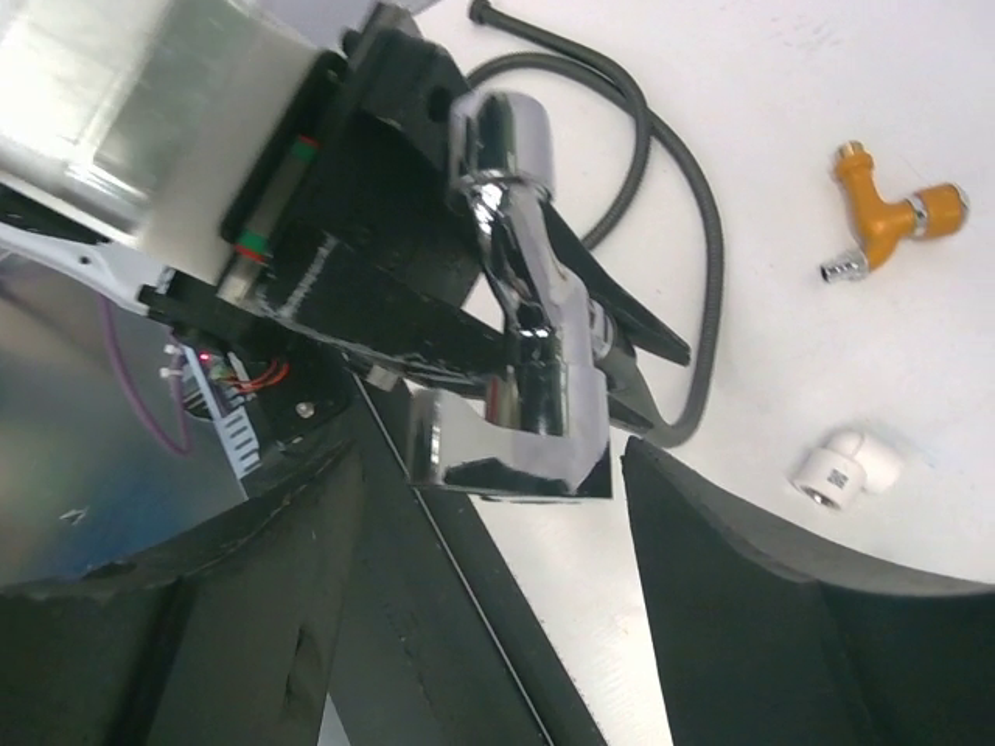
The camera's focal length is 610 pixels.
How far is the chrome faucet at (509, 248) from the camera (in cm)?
11.9
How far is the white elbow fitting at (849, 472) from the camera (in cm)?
41.7
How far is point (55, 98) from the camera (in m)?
0.076
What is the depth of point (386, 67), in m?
0.132
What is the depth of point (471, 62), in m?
0.591
